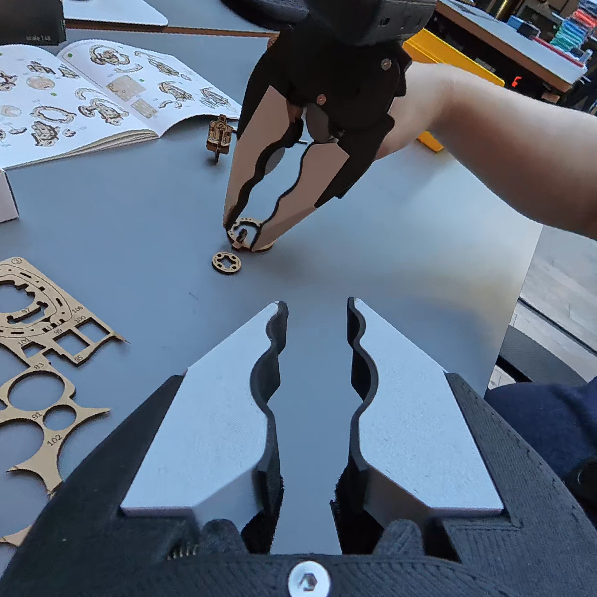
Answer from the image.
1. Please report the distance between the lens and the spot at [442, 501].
About 2.3 inches
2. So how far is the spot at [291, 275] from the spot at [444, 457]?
About 9.5 inches
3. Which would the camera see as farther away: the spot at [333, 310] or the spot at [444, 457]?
The spot at [333, 310]
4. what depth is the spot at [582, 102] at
About 98.8 inches
